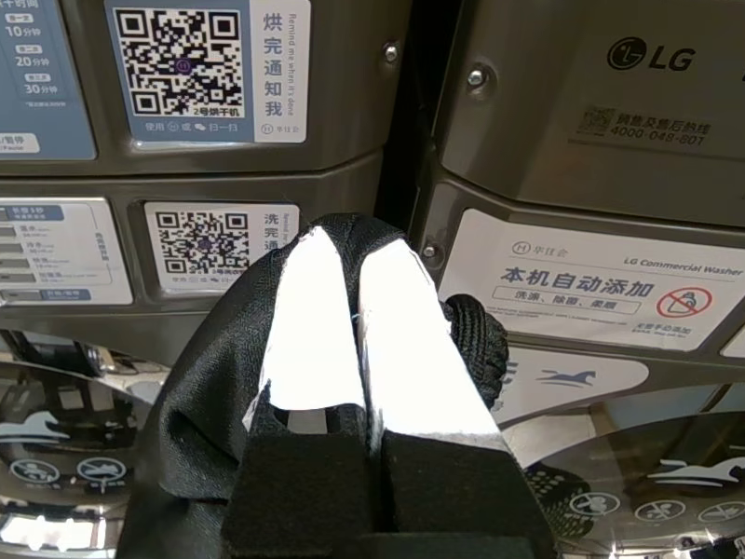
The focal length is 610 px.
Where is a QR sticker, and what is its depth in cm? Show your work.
Location: (177, 41)
Opposite edges: (122, 61), (242, 64)
Span in pixels = sqrt((242 - 122)**2 + (64 - 61)**2) = 120 px
Physical span ~ 6.1 cm
Depth = focal length * physical span / span in pixels = 610 * 6.1 / 120 = 31.0 cm
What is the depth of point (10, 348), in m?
0.518
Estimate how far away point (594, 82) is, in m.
0.300
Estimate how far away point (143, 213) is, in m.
0.389
